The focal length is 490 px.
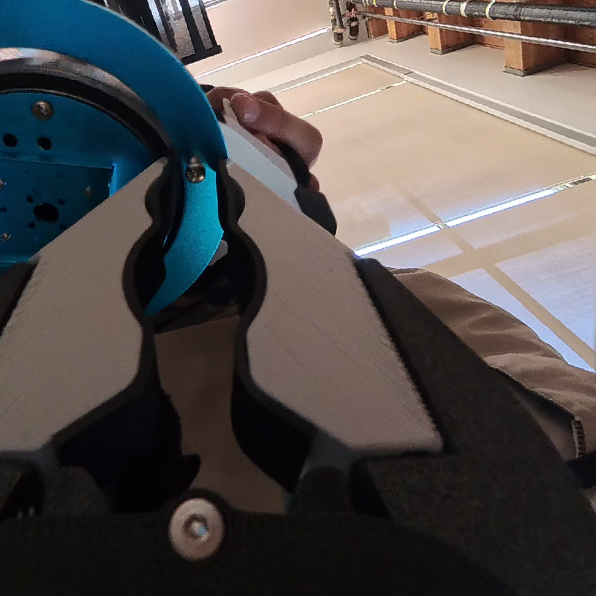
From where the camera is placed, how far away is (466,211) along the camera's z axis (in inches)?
115.03

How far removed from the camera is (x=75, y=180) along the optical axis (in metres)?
0.137

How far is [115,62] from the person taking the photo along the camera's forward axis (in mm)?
119

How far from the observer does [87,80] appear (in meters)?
0.118

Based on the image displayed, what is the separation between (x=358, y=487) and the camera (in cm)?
6.9

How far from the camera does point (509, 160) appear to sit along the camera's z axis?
3161mm

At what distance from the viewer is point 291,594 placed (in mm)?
53

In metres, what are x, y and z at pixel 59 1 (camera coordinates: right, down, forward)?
(-0.061, -0.076, 0.107)

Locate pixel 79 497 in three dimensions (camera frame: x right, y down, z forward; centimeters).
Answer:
(-2.6, 2.2, 5.8)

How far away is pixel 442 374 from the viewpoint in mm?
82

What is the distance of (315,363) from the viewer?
7.9 centimetres
